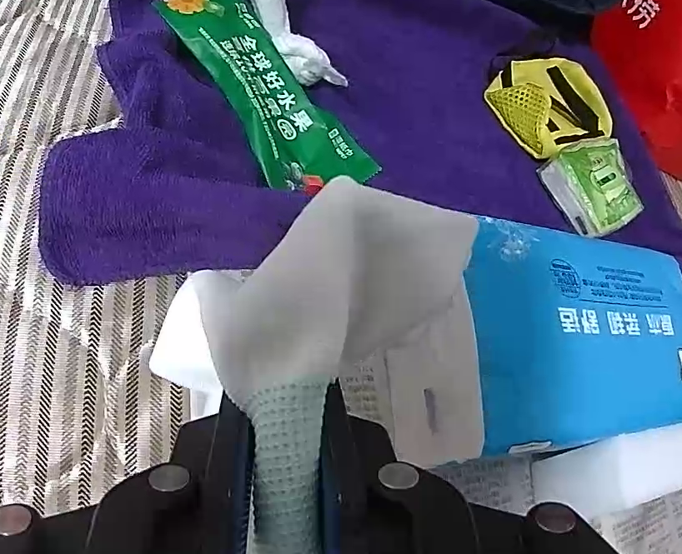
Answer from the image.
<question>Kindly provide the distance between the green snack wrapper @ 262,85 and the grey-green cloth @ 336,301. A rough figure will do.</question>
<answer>15 cm</answer>
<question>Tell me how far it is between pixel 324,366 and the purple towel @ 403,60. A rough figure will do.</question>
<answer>25 cm</answer>
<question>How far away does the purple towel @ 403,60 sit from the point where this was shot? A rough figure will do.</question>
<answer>30 cm</answer>
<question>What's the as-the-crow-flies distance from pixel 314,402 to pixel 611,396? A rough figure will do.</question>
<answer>13 cm</answer>
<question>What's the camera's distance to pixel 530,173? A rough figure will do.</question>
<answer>29 cm</answer>
